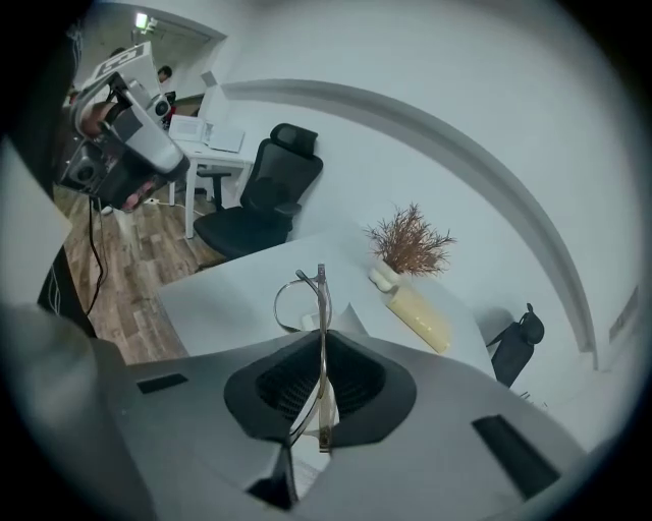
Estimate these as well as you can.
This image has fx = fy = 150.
Prompt: the depth at the small vase near (385, 277)? Use millimeters.
Response: 462 mm.

Prompt: Which is nearer to the camera, would you say: the spot at (206, 199) or the cream block near (423, 319)?
Response: The cream block near (423, 319).

Prompt: Checking: how far is the spot at (375, 279) from my camera right now? Use millimeters.
Response: 489 mm.

Prompt: camera to the spot at (370, 145) distance pls
Use millimeters.
Response: 806 mm.

Prompt: Determine the distance from the spot at (370, 145) to the small vase near (385, 277). Use millimeters.
Response: 832 mm.

Prompt: Is the spot at (193, 184) further away from the camera than the spot at (220, 337)?
Response: Yep.

Prompt: Given 500 mm, is the spot at (373, 175) nearer the camera than that?
Response: Nope.

